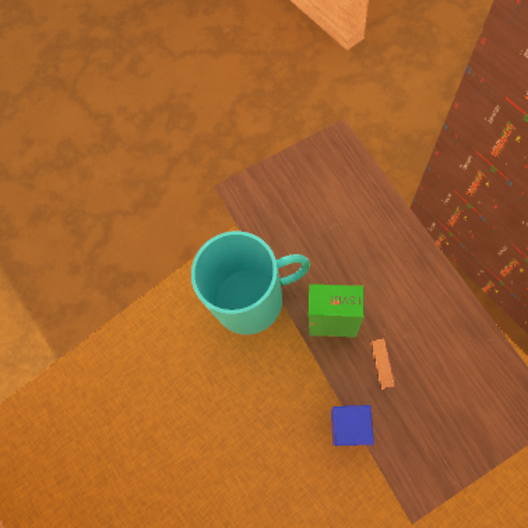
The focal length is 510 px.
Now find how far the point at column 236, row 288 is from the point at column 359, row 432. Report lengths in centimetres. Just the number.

25.6

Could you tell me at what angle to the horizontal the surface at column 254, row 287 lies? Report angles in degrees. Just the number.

0

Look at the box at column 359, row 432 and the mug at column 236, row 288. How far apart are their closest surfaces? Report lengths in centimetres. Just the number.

13.1

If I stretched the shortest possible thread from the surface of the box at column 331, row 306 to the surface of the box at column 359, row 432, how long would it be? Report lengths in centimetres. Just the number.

9.0

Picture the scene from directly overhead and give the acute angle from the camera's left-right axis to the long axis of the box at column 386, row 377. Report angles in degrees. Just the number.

82

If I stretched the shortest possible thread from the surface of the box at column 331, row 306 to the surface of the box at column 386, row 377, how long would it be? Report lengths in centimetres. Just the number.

1.9

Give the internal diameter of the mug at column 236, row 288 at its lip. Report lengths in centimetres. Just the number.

8.9

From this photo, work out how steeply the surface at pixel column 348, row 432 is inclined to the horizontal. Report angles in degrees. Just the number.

0

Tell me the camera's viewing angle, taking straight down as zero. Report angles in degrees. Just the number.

19

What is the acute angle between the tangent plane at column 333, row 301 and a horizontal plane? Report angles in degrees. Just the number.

0

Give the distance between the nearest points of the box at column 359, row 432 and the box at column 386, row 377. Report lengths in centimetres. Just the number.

3.4

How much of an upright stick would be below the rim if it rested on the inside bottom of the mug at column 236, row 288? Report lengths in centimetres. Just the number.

12.6

